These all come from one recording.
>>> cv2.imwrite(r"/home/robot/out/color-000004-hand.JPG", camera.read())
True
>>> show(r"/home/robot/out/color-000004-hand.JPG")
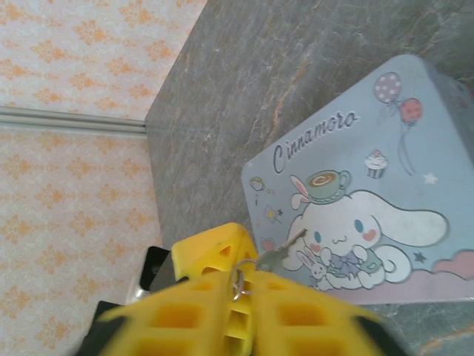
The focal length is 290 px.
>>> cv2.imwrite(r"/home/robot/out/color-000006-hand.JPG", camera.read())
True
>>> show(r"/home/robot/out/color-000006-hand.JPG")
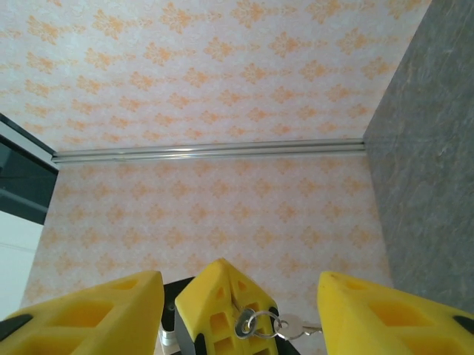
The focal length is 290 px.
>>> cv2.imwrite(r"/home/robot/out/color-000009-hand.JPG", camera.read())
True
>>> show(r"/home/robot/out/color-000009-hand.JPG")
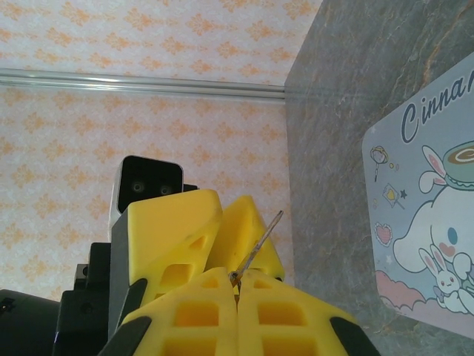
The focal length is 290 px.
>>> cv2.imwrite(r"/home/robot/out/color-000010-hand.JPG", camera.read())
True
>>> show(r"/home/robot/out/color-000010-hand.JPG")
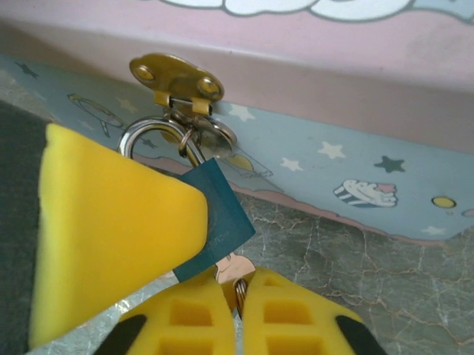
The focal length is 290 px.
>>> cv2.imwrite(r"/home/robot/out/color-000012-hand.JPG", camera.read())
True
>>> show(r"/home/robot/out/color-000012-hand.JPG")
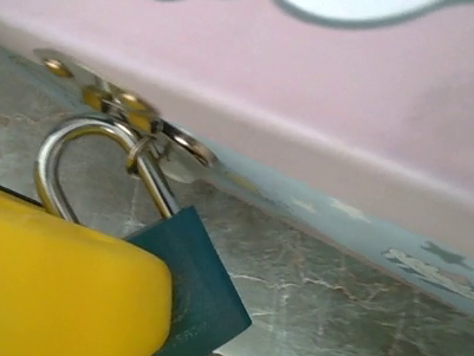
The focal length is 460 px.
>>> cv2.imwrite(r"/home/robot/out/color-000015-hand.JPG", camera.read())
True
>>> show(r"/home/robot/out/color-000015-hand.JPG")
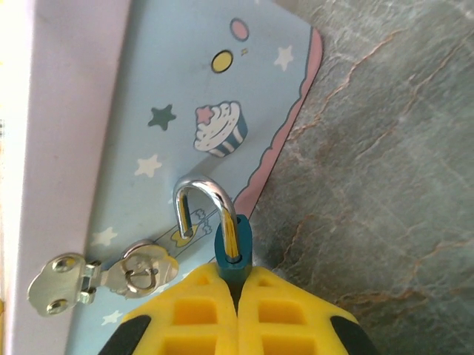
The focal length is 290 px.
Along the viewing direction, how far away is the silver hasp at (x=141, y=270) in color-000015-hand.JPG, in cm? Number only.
9.0
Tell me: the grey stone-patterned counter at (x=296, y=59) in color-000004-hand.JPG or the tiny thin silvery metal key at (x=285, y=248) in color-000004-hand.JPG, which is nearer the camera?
tiny thin silvery metal key
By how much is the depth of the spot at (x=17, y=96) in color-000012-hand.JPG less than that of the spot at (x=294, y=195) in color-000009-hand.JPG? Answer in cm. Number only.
44.9
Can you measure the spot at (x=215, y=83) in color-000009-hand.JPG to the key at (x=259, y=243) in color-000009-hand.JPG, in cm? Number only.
74.3
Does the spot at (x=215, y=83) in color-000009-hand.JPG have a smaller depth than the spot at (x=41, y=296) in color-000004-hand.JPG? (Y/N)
N
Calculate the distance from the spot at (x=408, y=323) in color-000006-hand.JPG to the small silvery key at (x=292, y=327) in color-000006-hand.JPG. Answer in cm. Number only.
7.8
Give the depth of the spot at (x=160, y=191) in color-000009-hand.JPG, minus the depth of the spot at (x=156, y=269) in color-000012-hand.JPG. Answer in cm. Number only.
11.9
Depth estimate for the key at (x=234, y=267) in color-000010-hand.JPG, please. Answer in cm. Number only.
9.1
